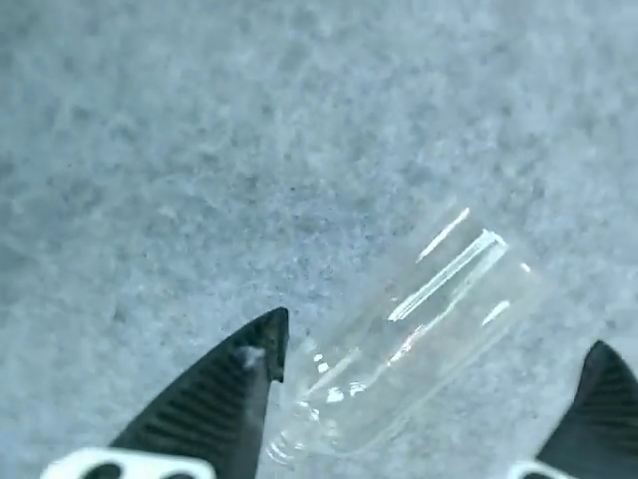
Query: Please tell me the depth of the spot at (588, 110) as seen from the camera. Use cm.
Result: 14.0 centimeters
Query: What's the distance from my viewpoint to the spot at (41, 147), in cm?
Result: 14.9 centimeters
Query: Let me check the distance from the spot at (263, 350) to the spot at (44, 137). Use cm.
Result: 10.8 centimeters
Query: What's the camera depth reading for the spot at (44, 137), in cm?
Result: 14.7 centimeters
